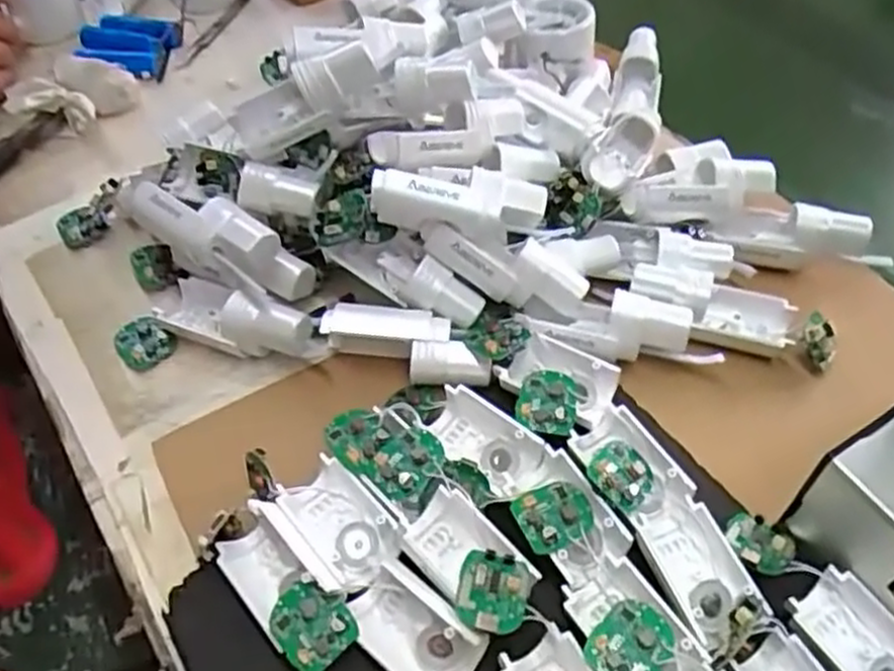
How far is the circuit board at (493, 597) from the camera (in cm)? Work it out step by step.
Edge pixels: (501, 553), (486, 632)
True size ≈ 3.3 cm
Size in pixels = √((501 - 486)² + (632 - 553)²) = 80 px
Focal length ≈ 770 px
Distance = focal length · true size / size in pixels = 770 · 3.3 / 80 = 31.8 cm
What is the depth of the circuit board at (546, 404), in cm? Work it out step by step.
Edge pixels: (546, 369), (546, 434)
True size ≈ 3.2 cm
Size in pixels = 434 - 369 = 65 px
Distance = focal length · true size / size in pixels = 770 · 3.2 / 65 = 37.9 cm
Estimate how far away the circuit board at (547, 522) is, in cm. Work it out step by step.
Edge pixels: (521, 532), (587, 496)
True size ≈ 3.3 cm
Size in pixels = √((587 - 521)² + (532 - 496)²) = 75 px
Distance = focal length · true size / size in pixels = 770 · 3.3 / 75 = 33.9 cm
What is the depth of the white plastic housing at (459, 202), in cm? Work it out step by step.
Edge pixels: (370, 203), (547, 199)
True size ≈ 9.4 cm
Size in pixels = √((547 - 370)² + (203 - 199)²) = 177 px
Distance = focal length · true size / size in pixels = 770 · 9.4 / 177 = 40.9 cm
